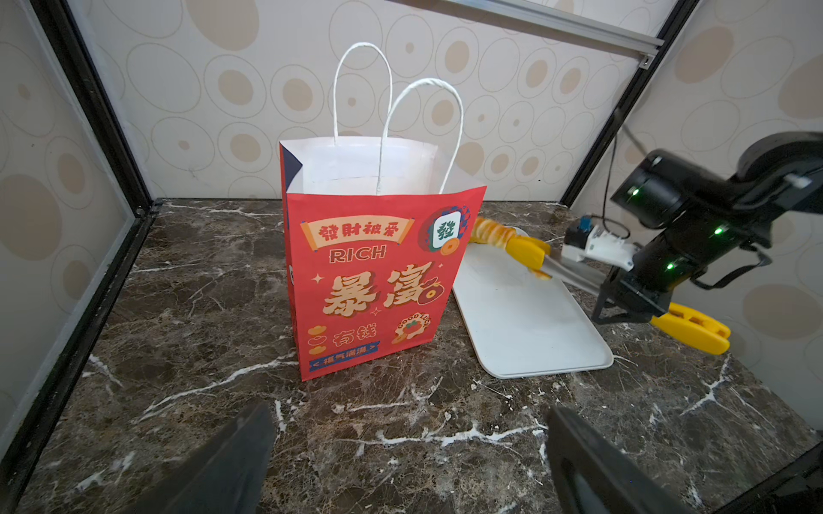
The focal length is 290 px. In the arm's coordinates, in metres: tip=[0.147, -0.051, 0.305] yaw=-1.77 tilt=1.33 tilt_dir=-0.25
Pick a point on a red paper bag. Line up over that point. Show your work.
Red paper bag: pixel (381, 207)
Spot straight below the gripper: below the image
Offset right in the image ≈ -0.017 m
Offset up in the image ≈ 0.190 m
Image right, in the arm's axes = (cos(yaw), sin(yaw)) = (cos(-1.77), sin(-1.77)) = (-0.198, -0.980)
Image up, in the arm's axes = (-sin(yaw), cos(yaw)) = (0.980, -0.198)
Move = offset right × image right + offset up × image up = -0.017 × (-0.198, -0.980) + 0.190 × (0.980, -0.198) = (0.190, -0.021) m
Target = tip + move = (0.147, -0.051) + (0.190, -0.021) = (0.337, -0.072) m
Length of the move = √(0.190² + (-0.021)²) = 0.191 m
Lined up before moving (within 0.02 m)? 0.191 ≥ 0.02, so no
